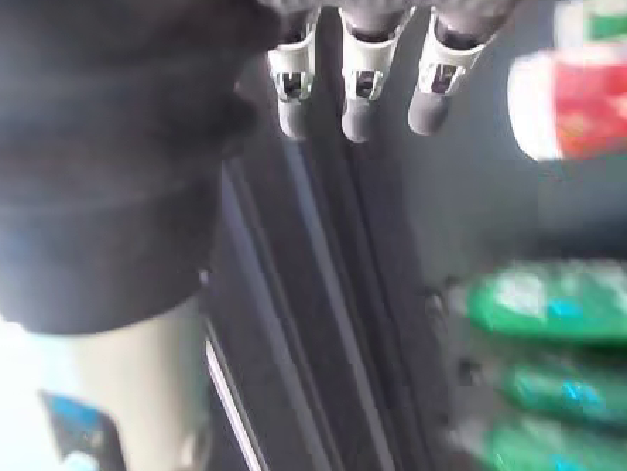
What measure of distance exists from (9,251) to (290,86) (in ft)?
0.366

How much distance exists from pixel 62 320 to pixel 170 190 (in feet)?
0.106

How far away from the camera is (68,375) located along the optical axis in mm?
83

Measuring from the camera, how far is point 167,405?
91mm

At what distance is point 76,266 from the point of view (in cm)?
6.9

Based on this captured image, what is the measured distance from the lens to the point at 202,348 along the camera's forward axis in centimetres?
9.4

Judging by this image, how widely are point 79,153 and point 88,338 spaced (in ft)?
0.126

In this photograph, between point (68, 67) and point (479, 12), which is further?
point (479, 12)

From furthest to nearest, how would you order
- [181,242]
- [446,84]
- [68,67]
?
[446,84]
[181,242]
[68,67]

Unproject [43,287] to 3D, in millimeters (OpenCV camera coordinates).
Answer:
(-45, 9, 70)

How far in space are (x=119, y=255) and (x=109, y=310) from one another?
0.041 feet

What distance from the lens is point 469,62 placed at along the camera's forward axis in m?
0.127

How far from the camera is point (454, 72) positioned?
0.130 metres

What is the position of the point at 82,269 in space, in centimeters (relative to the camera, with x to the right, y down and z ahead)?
(-3.8, 0.6, 6.9)

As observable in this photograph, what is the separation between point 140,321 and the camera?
8.0 centimetres

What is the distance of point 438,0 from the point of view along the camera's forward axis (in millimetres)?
81

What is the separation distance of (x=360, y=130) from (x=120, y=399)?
137 mm

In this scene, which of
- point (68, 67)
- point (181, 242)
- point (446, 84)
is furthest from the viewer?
point (446, 84)

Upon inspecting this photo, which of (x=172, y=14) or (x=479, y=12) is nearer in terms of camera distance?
(x=172, y=14)

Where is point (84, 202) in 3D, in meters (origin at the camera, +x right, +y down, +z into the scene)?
(-0.033, -0.005, 0.061)

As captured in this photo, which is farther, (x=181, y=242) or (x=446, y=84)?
(x=446, y=84)

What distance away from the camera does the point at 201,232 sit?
80 millimetres

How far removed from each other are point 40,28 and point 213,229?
0.045 m
